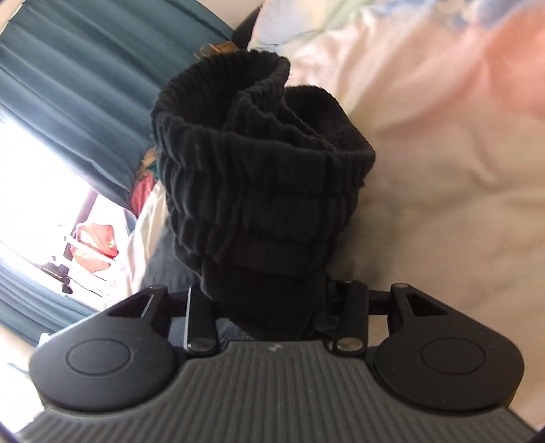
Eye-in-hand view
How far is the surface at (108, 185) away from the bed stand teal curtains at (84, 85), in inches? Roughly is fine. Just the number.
28

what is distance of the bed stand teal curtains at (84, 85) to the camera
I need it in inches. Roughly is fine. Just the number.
45

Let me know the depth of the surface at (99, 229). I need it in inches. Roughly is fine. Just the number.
48

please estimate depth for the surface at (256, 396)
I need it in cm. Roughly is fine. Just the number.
4

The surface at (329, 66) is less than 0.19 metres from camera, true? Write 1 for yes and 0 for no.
0

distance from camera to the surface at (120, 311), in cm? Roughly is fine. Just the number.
7

